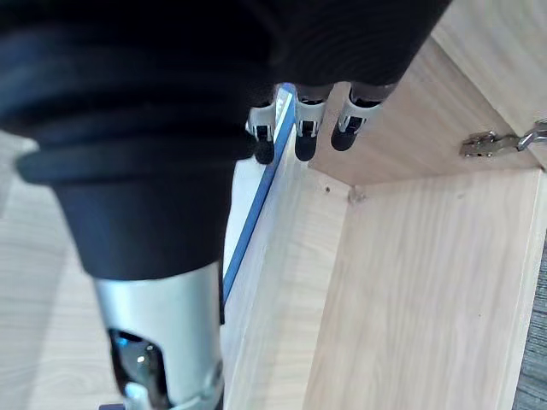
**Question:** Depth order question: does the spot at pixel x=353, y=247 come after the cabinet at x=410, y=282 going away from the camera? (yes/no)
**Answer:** Yes.

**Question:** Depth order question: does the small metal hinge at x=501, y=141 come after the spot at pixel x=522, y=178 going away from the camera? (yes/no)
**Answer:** No.

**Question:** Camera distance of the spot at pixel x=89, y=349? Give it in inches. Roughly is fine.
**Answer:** 15 in.

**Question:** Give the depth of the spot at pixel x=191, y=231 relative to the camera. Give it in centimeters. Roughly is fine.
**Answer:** 6 cm.

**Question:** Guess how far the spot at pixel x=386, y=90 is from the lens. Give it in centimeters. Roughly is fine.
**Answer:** 9 cm.

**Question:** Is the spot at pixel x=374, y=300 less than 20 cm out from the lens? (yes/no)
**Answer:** No.

